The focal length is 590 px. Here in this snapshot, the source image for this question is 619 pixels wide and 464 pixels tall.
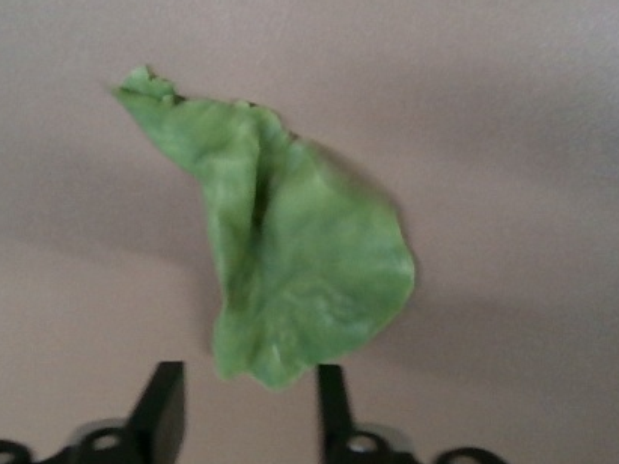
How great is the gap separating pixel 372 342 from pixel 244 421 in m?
0.075

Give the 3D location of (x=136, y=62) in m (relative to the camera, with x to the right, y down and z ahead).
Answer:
(-0.068, -0.067, 0.223)

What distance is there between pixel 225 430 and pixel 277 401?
3.2 cm

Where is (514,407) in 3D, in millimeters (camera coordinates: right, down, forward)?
(89, 77, 264)

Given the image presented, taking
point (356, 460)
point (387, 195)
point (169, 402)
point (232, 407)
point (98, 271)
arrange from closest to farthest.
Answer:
point (356, 460) < point (169, 402) < point (387, 195) < point (98, 271) < point (232, 407)

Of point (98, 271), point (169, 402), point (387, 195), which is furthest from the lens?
point (98, 271)

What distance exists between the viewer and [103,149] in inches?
9.34

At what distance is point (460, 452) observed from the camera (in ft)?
0.382

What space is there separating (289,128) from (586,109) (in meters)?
0.110

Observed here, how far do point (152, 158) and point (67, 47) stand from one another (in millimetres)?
55

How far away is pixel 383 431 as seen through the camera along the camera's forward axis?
0.904ft

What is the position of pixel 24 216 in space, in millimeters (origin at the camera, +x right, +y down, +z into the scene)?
(-126, -7, 252)

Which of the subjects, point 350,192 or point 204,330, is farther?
point 204,330

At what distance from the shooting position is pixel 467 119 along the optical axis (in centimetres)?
22.0

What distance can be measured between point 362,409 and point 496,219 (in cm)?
10.6

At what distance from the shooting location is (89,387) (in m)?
0.283

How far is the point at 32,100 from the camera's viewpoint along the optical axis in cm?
23.2

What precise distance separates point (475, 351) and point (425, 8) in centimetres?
14.3

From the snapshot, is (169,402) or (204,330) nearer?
(169,402)

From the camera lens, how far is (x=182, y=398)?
0.187 m

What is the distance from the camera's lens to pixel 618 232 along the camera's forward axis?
0.231 meters

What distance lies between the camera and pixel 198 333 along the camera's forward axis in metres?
0.266

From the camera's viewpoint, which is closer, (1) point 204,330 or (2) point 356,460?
(2) point 356,460
